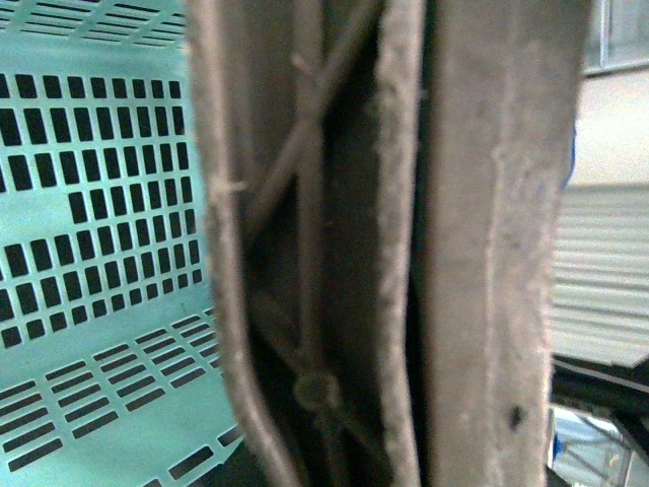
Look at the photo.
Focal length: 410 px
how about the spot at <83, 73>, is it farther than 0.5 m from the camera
no
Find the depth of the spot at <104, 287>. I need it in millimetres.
about 293 mm
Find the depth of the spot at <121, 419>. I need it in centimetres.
about 23.8 cm
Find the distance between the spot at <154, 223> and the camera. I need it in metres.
about 0.308 m
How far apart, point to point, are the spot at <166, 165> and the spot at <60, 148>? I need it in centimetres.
about 7.0 cm
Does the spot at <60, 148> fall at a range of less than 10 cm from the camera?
no
